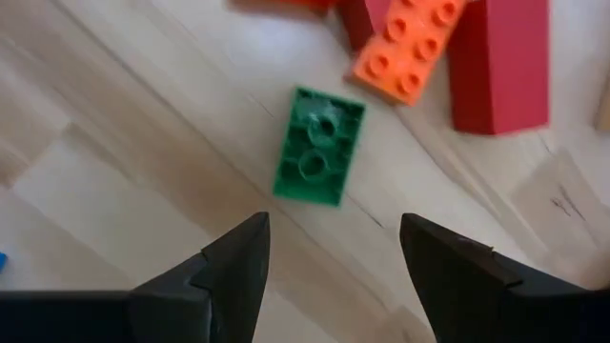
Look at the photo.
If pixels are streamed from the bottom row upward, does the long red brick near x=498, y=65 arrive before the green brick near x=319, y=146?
no
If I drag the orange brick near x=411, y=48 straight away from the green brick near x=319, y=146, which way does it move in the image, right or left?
right
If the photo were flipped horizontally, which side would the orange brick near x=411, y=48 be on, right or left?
left
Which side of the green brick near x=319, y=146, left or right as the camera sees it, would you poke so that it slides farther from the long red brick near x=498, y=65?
right
